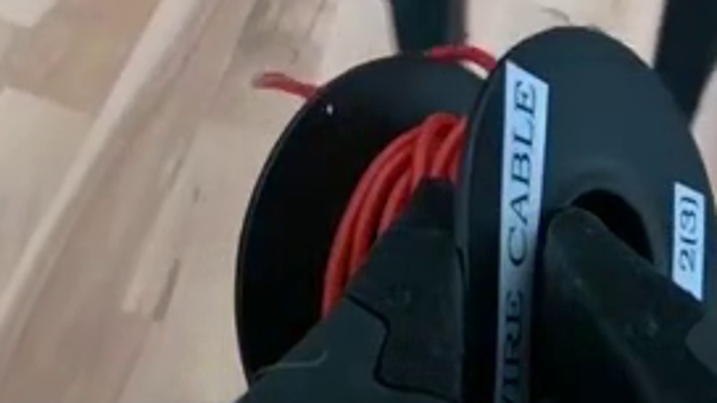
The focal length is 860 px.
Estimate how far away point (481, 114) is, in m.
0.098
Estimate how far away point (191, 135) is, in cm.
39.9
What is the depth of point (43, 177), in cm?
36.5
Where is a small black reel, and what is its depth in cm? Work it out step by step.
Pixel: (378, 101)
Endpoints: (235, 315), (424, 55)
Size in the image = sqrt((424 - 235)**2 + (315 - 55)**2) = 321 px
Real size ~ 5.2 cm
Distance = focal length * real size / size in the image = 860 * 5.2 / 321 = 13.9 cm
